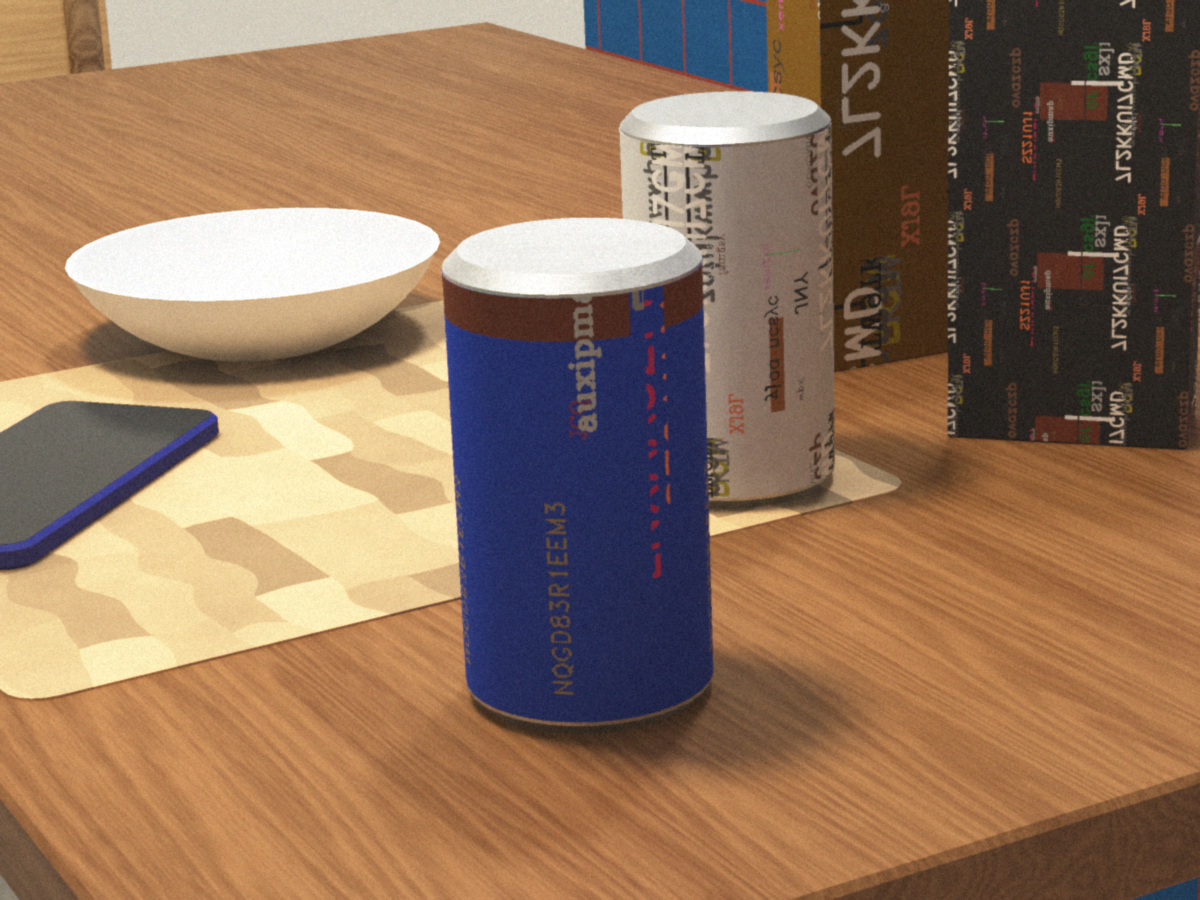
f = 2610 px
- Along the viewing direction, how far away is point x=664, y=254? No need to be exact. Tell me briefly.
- 65 cm or so.
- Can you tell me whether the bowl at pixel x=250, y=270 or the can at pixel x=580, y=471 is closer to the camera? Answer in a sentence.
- The can is closer to the camera.
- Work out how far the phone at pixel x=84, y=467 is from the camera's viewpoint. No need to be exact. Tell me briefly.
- Estimated at 86 cm.
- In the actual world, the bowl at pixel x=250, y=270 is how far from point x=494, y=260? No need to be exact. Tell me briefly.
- About 45 cm apart.
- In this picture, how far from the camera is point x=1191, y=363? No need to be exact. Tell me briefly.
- Approximately 86 cm.
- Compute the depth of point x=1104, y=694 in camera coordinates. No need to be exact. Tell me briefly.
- Depth: 68 cm.
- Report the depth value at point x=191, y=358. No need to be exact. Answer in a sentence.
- The depth is 101 cm.
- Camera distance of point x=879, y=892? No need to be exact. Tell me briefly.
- 59 cm from the camera.
